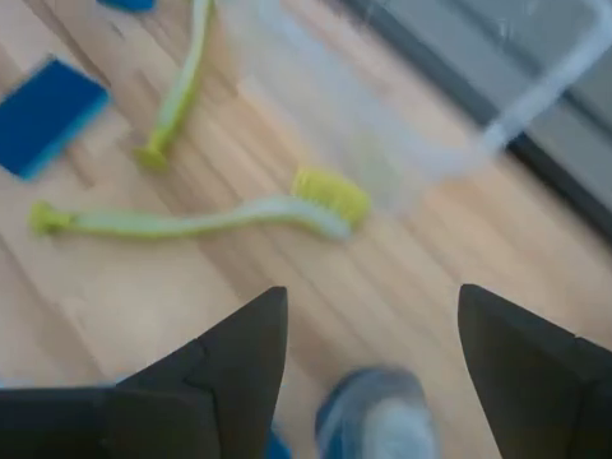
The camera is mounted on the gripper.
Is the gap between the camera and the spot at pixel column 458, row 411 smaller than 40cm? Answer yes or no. yes
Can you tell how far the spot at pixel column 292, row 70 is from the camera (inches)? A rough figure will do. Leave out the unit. 16
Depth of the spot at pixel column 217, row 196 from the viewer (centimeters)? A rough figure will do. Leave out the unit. 36
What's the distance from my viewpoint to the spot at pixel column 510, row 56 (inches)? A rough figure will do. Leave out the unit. 13
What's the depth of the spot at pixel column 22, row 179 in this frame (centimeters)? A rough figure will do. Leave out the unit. 36
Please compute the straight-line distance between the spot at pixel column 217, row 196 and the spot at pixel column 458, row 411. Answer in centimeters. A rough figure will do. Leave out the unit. 26
